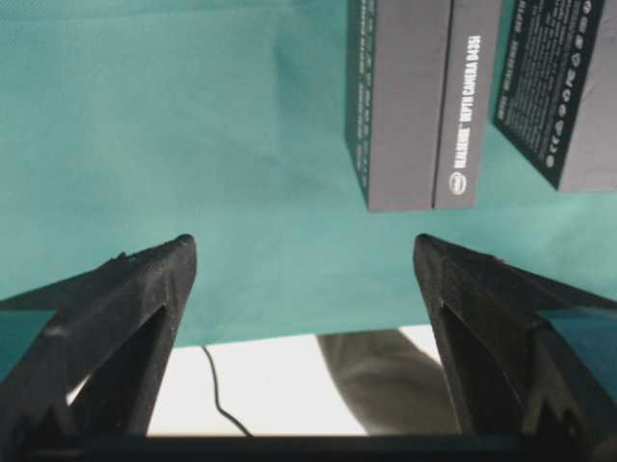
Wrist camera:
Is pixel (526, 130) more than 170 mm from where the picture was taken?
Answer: yes
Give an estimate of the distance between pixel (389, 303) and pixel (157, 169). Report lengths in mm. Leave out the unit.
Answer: 187
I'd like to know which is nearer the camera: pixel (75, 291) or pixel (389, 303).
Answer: pixel (75, 291)
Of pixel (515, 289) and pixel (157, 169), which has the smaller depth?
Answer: pixel (515, 289)
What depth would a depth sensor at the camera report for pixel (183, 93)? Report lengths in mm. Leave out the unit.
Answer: 347
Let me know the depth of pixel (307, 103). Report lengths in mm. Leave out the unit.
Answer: 358
